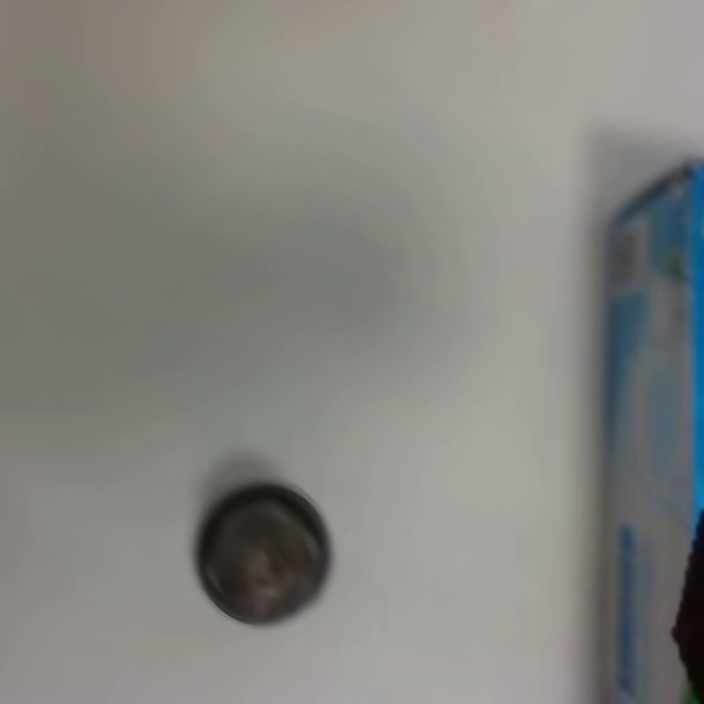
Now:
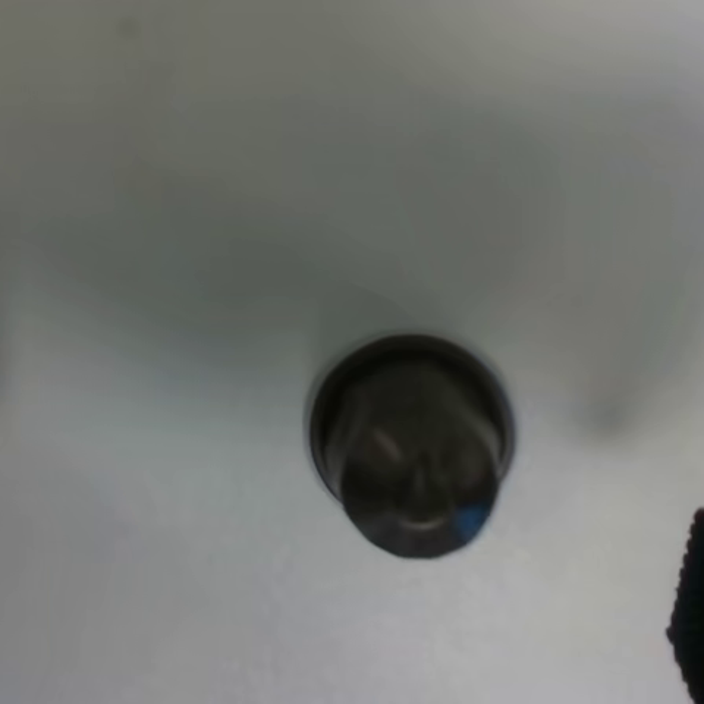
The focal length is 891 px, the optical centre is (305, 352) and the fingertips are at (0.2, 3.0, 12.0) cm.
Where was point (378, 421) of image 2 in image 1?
[238, 531]
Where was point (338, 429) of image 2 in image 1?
[215, 546]
